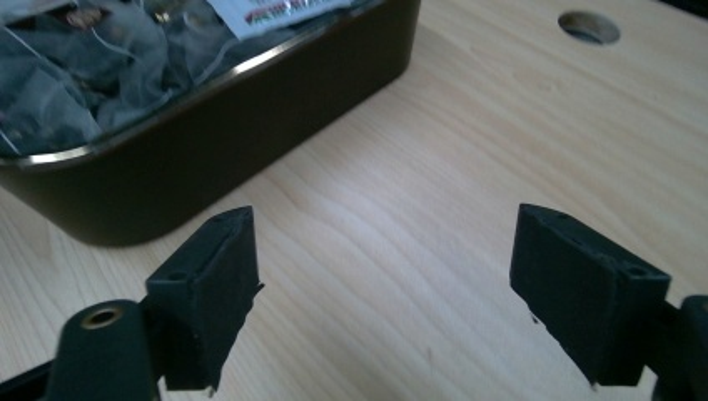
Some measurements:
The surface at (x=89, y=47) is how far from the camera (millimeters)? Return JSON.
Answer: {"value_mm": 174}
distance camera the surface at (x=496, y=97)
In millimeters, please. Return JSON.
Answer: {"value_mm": 248}
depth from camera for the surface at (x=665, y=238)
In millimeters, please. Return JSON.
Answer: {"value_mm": 192}
